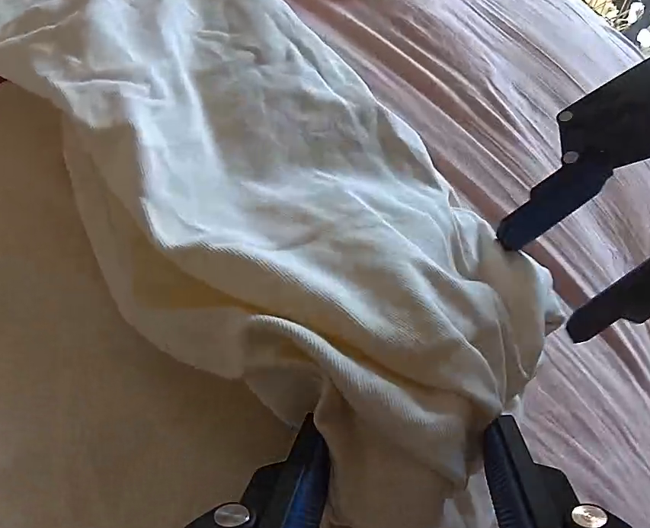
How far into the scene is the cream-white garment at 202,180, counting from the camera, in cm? 14.9 centimeters
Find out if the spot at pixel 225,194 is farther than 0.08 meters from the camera yes
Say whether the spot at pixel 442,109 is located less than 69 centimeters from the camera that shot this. yes
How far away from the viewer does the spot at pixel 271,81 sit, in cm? 17.7 centimeters
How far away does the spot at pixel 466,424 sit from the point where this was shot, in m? 0.117 meters
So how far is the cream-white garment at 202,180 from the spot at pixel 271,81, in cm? 5.7 centimeters
